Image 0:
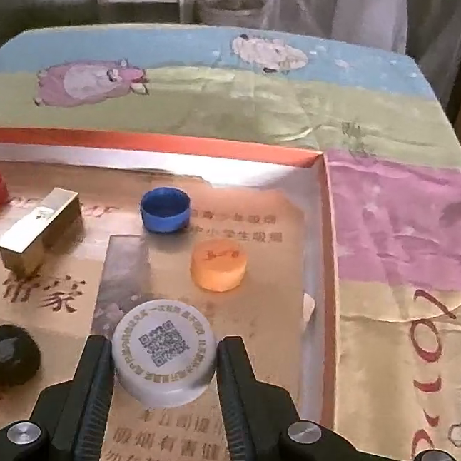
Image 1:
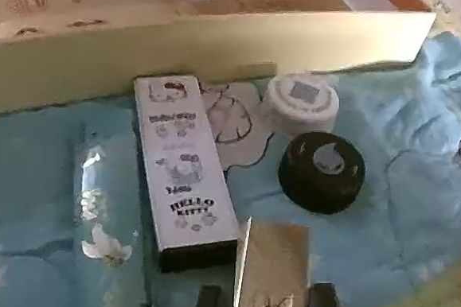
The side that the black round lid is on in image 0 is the left.
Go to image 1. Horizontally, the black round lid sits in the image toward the right.
